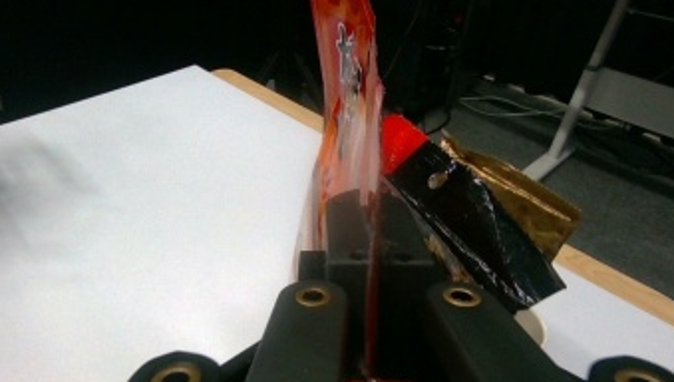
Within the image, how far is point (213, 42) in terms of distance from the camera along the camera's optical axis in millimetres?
1600

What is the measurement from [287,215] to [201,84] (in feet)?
1.22

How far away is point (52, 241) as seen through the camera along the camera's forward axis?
1.451 feet

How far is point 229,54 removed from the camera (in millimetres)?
1674

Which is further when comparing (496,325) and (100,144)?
(100,144)

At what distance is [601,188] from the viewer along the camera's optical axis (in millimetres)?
1642

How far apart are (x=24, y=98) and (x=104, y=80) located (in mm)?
231

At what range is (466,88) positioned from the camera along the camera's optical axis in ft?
6.63

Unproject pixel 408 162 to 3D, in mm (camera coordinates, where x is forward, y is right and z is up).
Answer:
(234, 38, 15)

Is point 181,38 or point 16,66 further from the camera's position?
point 181,38

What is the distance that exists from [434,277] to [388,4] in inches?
64.58

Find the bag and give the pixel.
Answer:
(346, 90)

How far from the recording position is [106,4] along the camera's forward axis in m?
1.25

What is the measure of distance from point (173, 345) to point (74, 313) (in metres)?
0.10

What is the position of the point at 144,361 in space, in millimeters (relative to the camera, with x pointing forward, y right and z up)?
(345, -160, -141)

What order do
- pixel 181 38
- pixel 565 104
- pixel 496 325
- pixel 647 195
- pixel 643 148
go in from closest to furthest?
pixel 496 325, pixel 181 38, pixel 647 195, pixel 643 148, pixel 565 104

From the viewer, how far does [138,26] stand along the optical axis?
135.6 centimetres

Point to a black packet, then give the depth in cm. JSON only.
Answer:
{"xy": [466, 217], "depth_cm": 20.0}

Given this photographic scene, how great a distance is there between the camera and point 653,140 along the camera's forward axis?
6.228ft
